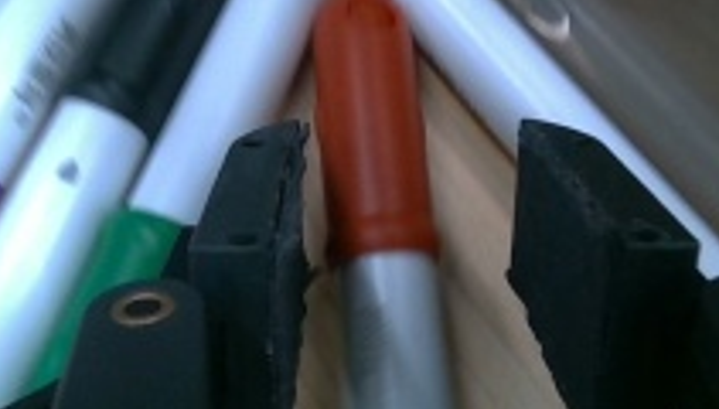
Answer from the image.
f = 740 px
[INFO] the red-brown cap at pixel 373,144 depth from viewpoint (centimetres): 9.3
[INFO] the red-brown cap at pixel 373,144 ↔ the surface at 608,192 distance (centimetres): 3.0
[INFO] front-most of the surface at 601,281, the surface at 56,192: surface at 601,281
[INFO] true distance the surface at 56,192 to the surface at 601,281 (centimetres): 7.2
